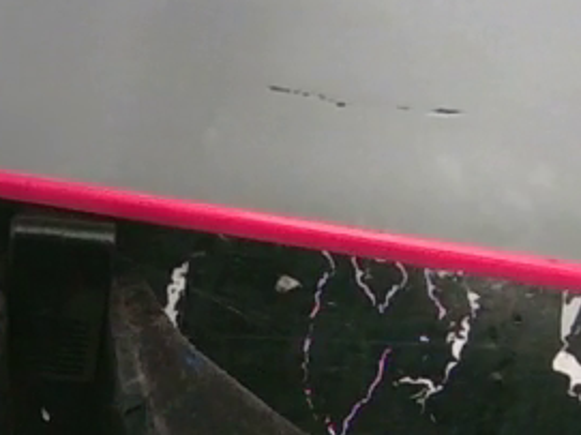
Need the closer of the point at (x=431, y=401) and the point at (x=114, y=361) to the camera.
the point at (x=114, y=361)

Less than 80 millimetres from the camera: is that where the point at (x=571, y=292) is? (Y/N)
N

Guess how far the point at (x=101, y=20) is from the lens. Measure in mm. Spell it out.
one hundred forty-two millimetres

Report the depth value at the point at (x=230, y=125). Measure in mm. Spell it out.
one hundred forty-nine millimetres

I need the actual distance from the point at (x=288, y=281) to the point at (x=114, y=361), not the on-screen one. Measure in mm. Spell it out.
fifty-three millimetres

What's the distance to the point at (x=344, y=198) from the camera position, in mm? Spell it out.
one hundred fifty-six millimetres

